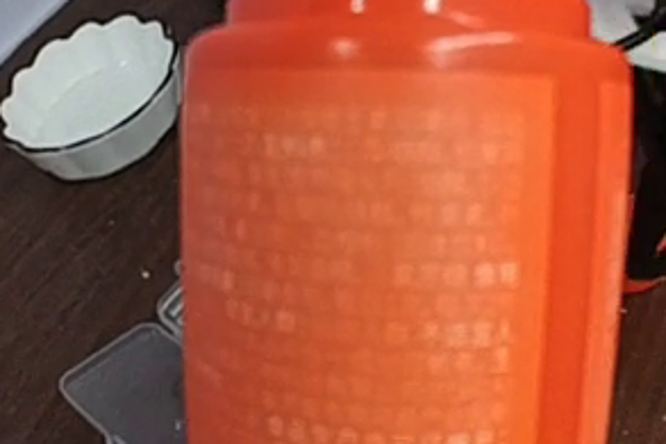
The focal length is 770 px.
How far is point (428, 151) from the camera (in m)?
0.065
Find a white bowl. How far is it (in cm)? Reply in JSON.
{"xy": [92, 108], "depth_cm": 54.0}
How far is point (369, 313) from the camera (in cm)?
6.6
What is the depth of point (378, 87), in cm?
6.5
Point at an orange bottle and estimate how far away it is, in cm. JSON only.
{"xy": [403, 203], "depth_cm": 6.5}
